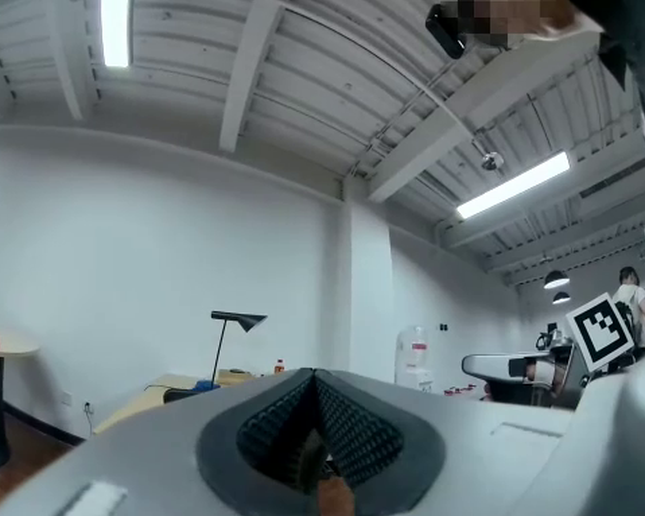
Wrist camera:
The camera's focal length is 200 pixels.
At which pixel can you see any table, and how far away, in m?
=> (150, 399), 0.60 m
